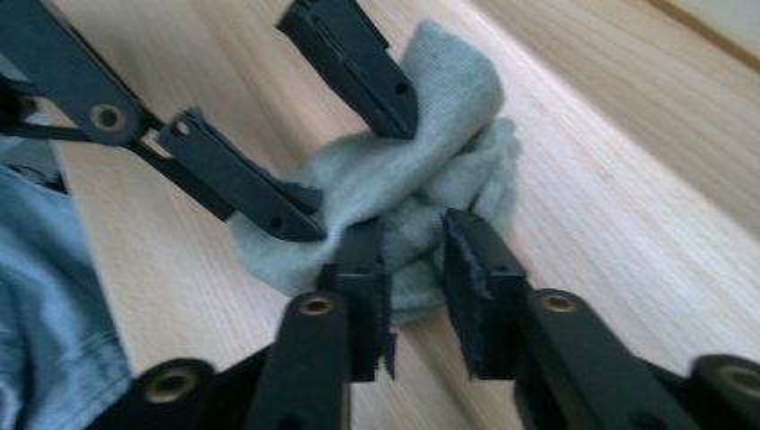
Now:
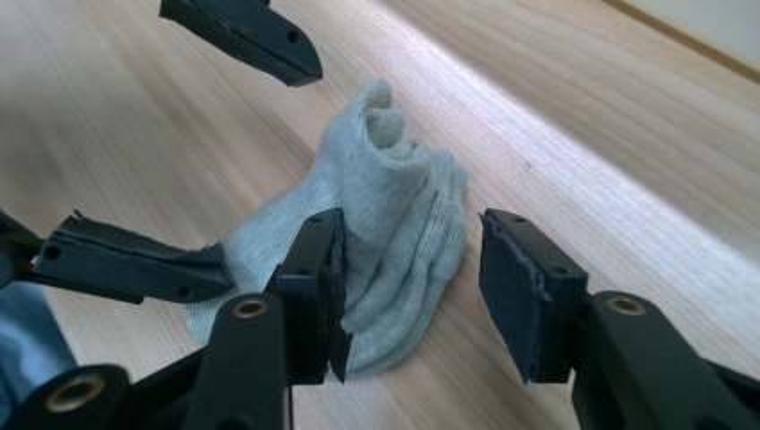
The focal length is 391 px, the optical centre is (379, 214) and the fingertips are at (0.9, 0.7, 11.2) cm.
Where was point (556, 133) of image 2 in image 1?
[636, 147]
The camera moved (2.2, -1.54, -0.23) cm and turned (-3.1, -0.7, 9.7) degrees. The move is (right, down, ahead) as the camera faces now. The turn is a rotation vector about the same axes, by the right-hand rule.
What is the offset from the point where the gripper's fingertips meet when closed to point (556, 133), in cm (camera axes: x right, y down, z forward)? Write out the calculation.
In image 1: (636, 147)
Lens distortion: small
With the camera's turn undone = (636, 147) rotated by (3.1, 0.7, -9.7) degrees = (629, 81)
Disparity in x = 629 - 556 = 73 px
Pixels from centre = 629 - 379 = 250 px
Depth = (focal length * move right - pixels from centre * move ahead) / disparity = (391 * 2.2 - 250 * (-0.23)) / 73 = (860.2 - (-57.5)) / 73 = 917.7 / 73 = 12.6 cm
Right of the camera = (x - centre x) * depth / focal length = (556 - 379) * 12.6 / 391 = 5.7 cm
Down from the camera = (y - centre y) * depth / focal length = (133 - 214) * 12.6 / 391 = -2.6 cm
From the fingertips = (right, down, depth) - fingertips = (5.7, -2.6, 12.6) - (0.9, 0.7, 11.2) = (4.8, -3.3, 1.4) cm
Would the fingertips close on that exact spot? no
